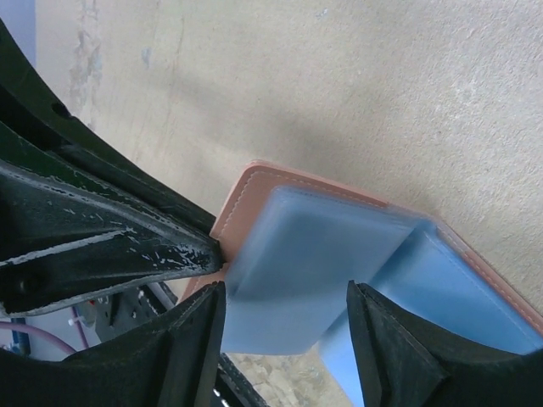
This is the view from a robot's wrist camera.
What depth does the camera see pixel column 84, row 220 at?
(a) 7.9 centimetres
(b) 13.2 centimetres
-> b
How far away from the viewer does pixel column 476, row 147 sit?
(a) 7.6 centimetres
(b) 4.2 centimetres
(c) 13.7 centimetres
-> c
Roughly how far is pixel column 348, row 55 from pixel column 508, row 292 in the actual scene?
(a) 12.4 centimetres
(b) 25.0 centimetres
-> a
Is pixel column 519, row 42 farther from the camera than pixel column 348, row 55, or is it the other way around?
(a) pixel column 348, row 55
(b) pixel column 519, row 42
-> a
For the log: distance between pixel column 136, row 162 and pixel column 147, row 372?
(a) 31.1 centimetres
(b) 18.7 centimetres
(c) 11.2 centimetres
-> a
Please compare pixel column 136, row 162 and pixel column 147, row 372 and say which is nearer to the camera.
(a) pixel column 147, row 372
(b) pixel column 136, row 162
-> a
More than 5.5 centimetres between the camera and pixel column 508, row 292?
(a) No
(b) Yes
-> b
